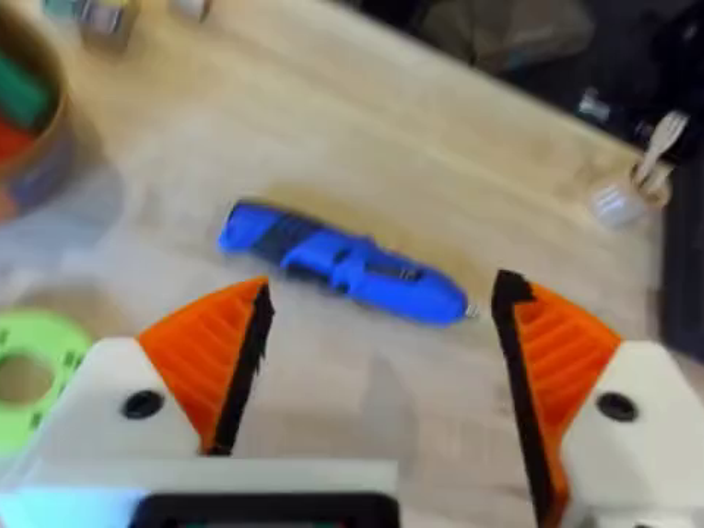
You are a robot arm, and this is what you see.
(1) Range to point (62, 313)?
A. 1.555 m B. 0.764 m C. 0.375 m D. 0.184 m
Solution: C
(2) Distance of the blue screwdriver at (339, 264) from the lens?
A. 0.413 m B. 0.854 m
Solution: A
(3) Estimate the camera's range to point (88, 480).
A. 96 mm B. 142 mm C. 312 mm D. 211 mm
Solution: A
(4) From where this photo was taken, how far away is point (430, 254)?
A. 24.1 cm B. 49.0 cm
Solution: B
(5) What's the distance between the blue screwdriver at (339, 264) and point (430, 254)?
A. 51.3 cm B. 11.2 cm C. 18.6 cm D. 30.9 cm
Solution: B
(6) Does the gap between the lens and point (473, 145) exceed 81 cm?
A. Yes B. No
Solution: B
